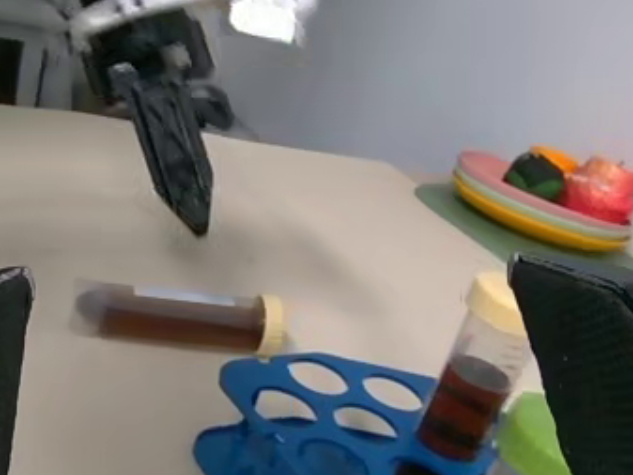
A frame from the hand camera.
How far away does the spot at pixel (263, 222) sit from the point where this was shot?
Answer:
About 61.0 cm.
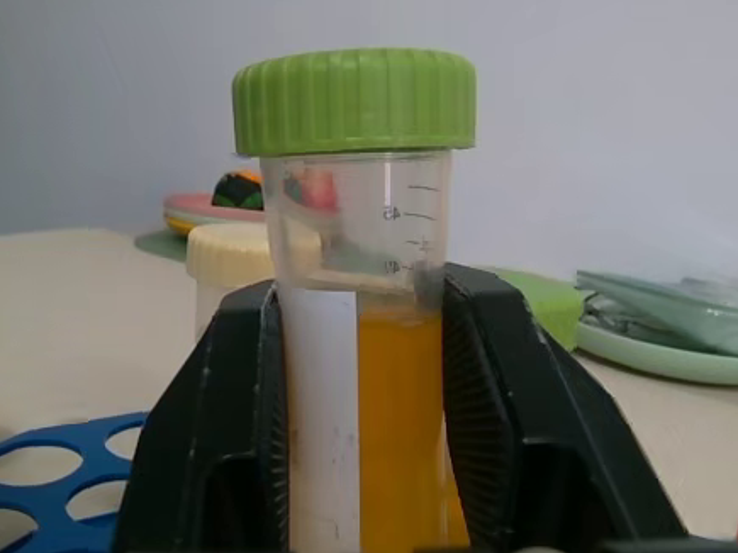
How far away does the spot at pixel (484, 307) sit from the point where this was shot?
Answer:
About 8.6 cm.
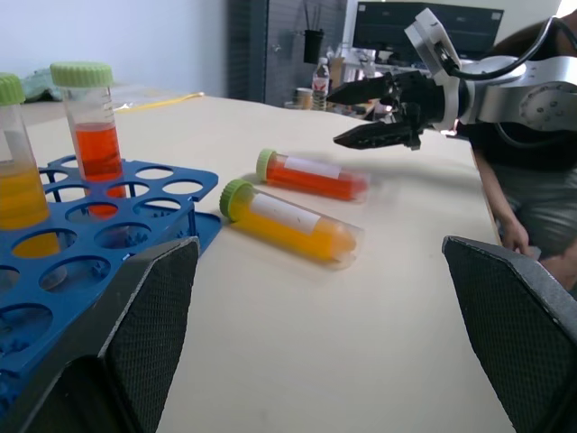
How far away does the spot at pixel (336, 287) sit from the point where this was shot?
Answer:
About 23.4 cm.
